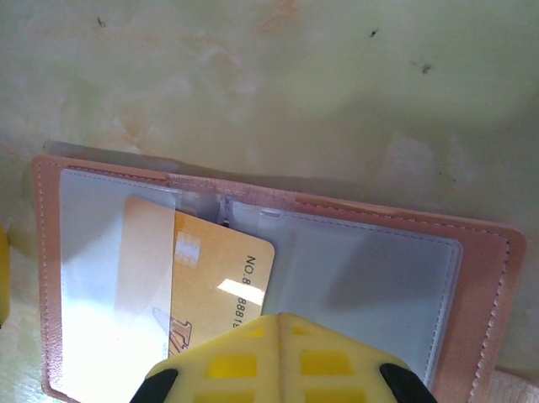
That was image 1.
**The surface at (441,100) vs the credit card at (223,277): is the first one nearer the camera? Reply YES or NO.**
YES

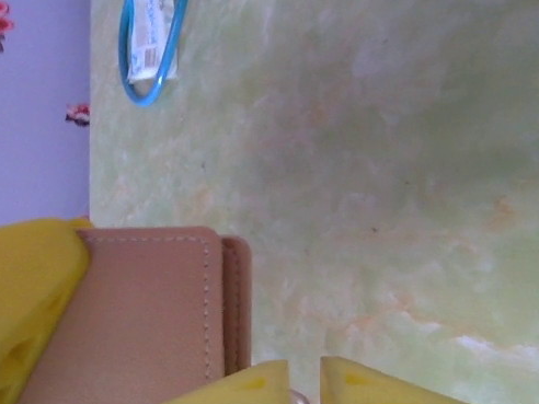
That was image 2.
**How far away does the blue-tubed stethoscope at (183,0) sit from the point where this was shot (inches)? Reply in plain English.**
Looks like 13.9 in.

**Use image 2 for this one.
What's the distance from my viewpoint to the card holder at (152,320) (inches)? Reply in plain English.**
Close to 4.1 in.

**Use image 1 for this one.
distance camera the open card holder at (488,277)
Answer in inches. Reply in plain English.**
It's 3.4 in away.

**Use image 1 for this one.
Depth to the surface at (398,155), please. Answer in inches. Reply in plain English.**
I'd estimate 3.6 in.

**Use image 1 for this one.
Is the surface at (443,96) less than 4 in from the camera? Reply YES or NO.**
YES

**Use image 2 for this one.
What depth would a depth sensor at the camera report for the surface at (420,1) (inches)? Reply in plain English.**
About 7.9 in.

